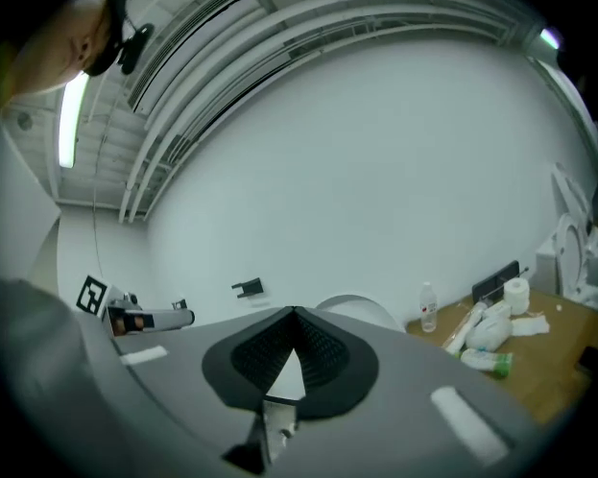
pixel column 290, row 277 camera distance (inches) = 30.6
the lid located at column 359, row 308 camera distance (inches) = 16.7
pixel column 176, row 272 camera distance (inches) = 51.8
pixel column 328, row 183 camera distance (inches) = 27.5
